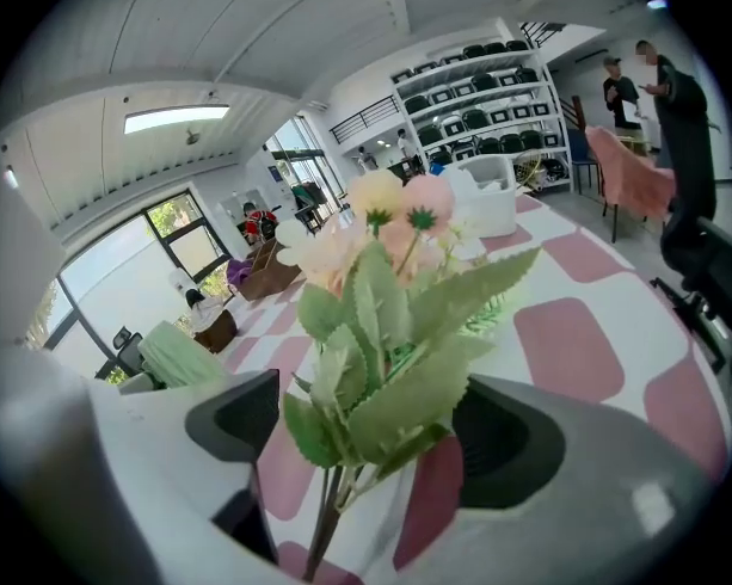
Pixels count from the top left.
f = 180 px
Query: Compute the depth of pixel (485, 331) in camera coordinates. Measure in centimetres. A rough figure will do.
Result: 12 cm
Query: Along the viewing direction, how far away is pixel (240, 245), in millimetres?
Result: 2636 mm
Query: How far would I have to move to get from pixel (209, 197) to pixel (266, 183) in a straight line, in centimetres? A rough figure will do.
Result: 150 cm
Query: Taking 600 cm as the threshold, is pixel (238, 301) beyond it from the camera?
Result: no
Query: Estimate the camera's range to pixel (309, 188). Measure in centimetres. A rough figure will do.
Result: 435 cm
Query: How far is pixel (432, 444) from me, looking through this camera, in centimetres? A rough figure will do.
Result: 8 cm
